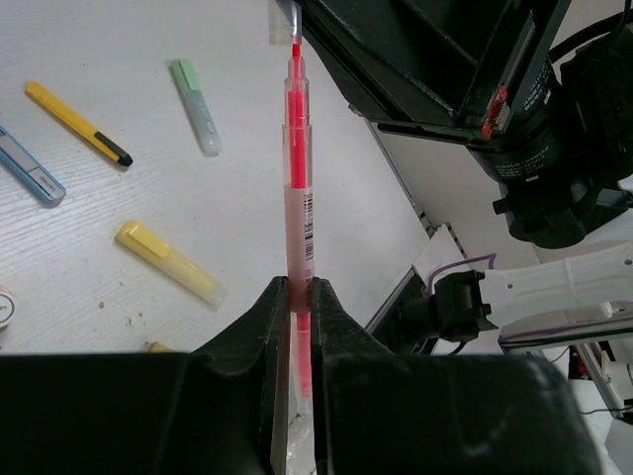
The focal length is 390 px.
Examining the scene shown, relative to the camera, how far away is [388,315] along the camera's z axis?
1.913 feet

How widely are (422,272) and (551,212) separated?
1.541 ft

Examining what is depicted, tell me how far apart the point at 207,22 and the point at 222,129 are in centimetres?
16.6

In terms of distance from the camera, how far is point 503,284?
481 millimetres

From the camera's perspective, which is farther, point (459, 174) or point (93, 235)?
point (459, 174)

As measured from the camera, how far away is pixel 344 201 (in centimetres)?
61.2

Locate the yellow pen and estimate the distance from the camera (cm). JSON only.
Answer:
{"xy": [77, 122], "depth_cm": 34.7}

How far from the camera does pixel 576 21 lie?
1.971 feet

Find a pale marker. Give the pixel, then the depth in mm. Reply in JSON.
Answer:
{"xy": [194, 91], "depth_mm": 454}

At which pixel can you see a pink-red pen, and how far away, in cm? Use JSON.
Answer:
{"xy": [298, 178], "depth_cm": 11.9}

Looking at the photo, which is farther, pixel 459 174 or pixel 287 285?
pixel 459 174

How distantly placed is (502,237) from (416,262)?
22.4 centimetres

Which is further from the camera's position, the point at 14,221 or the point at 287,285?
the point at 14,221

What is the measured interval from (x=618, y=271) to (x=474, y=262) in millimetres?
434

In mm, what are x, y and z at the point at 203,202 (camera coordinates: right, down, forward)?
(-128, -45, 426)

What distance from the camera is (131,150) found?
15.14 inches

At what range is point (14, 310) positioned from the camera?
0.857ft

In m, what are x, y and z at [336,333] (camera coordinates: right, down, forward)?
(0.004, 0.021, 0.090)

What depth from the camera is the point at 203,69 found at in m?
0.49

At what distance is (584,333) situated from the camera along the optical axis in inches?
27.66
